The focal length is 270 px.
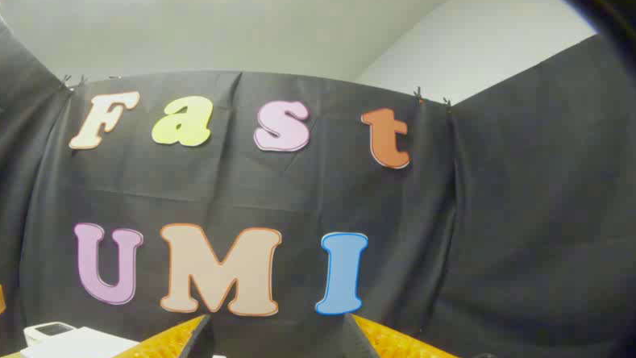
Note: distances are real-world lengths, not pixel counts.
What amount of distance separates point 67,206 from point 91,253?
21.7 cm

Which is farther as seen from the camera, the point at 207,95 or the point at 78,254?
the point at 207,95

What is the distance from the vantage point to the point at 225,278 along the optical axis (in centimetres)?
67.4

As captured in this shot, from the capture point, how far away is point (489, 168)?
2.656ft

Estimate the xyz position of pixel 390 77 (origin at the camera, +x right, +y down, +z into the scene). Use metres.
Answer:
(0.618, -0.957, 1.925)

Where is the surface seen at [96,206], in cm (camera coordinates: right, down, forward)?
(-71.3, 7.5, 60.5)

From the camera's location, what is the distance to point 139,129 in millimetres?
754

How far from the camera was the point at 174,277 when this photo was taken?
62.9 centimetres

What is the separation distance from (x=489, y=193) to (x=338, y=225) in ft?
1.886

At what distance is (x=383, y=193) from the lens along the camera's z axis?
91.1cm

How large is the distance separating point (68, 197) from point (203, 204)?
51.6 cm

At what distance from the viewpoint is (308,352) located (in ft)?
2.186

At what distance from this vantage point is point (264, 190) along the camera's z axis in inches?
31.97

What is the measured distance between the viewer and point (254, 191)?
0.803 meters

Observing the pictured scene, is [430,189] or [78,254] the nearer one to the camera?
[78,254]

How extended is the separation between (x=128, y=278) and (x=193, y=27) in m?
2.147

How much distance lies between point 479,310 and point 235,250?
83.8 cm

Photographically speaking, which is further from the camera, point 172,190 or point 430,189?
point 430,189

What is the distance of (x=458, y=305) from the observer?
2.340 feet

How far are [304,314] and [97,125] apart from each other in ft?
3.552

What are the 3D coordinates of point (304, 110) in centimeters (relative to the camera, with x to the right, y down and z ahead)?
(-4.6, -29.8, 96.1)
